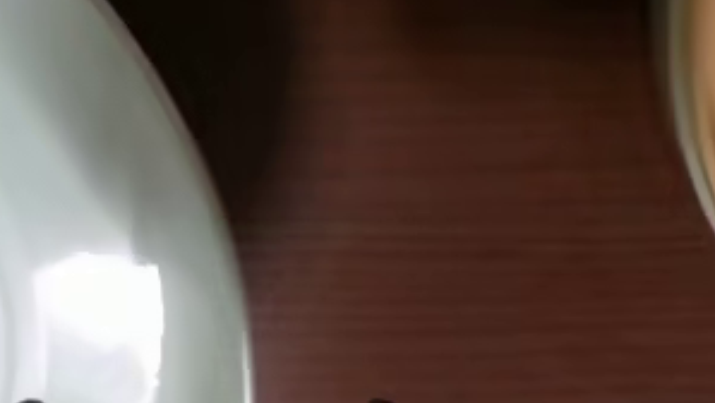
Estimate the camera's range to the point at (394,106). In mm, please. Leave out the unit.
151

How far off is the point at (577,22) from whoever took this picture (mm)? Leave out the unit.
153

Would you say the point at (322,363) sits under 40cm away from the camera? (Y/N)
Y

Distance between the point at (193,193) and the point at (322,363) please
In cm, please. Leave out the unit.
5.3

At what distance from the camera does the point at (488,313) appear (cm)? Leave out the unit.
17.5

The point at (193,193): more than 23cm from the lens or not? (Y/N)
N

